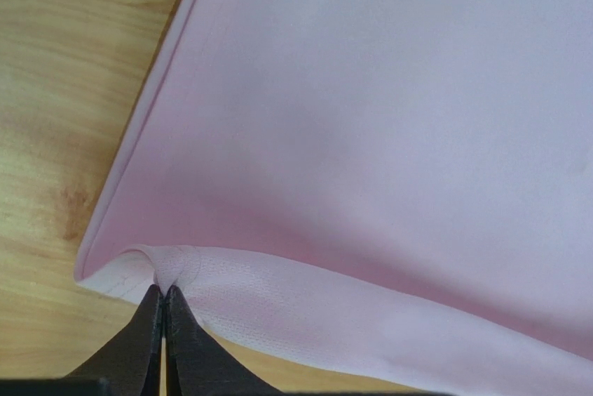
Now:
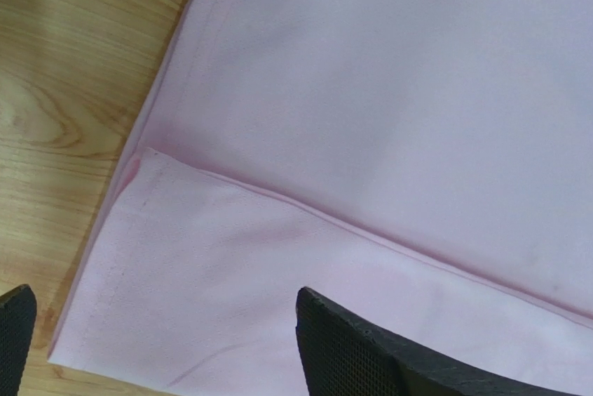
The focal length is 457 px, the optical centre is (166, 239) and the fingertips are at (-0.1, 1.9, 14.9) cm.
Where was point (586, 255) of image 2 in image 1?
out of view
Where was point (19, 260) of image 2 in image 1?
[54, 129]
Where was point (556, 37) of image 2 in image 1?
out of view
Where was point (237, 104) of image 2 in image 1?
out of view
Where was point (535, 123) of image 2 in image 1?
out of view
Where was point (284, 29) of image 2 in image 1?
out of view
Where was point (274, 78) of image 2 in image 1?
out of view
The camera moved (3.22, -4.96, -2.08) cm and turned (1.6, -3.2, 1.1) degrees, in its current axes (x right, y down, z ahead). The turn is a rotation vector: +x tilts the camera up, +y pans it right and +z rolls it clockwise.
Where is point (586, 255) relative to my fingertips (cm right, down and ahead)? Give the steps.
Same point in image 1: out of view, so can't triangulate
Estimated depth ~ 25.7 cm
Right of the camera ~ 24.0 cm
Down from the camera ~ 1.0 cm
Offset = (right, down, depth) - fingertips = (24.0, 1.0, 25.7) - (-0.1, 1.9, 14.9) = (24.1, -0.9, 10.8) cm
Between the fingers? no
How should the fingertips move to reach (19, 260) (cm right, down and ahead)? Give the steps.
Same point in image 1: (54, 129)
Lens distortion: small
Without the rotation = (54, 129) rotated by (-1.6, 3.2, -1.1) degrees = (79, 146)
Parallax in y = 146 - 260 = -114 px
Pixels from centre = 146 - 239 = -93 px
Depth = (focal length * move down - pixels from centre * move ahead) / parallax = (457 * (-4.96) - (-93) * (-2.08)) / (-114) = (-2266.72 - 193.44) / (-114) = -2460.16 / (-114) = 21.6 cm
Right of the camera = (x - centre x) * depth / focal length = (19 - 166) * 21.6 / 457 = -6.9 cm
Down from the camera = (y - centre y) * depth / focal length = (260 - 239) * 21.6 / 457 = 1.0 cm
Offset = (right, down, depth) - fingertips = (-6.9, 1.0, 21.6) - (-0.1, 1.9, 14.9) = (-6.8, -0.9, 6.7) cm
Between the fingers? no
